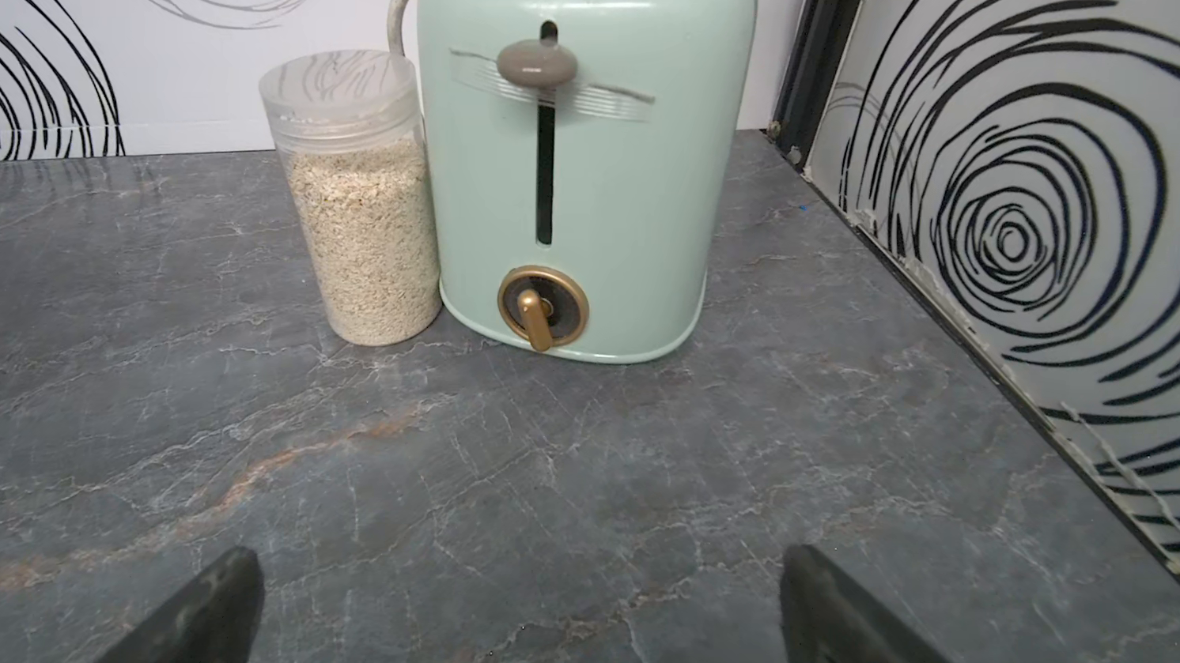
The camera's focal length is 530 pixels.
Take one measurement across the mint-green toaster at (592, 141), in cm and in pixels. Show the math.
True size ~ 11.8 cm
Opposite edges: (428, 154), (733, 130)
Size in the image = sqrt((733 - 428)**2 + (154 - 130)**2) = 306 px
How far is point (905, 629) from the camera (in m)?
0.072
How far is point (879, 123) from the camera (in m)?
0.407
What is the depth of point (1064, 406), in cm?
27.9
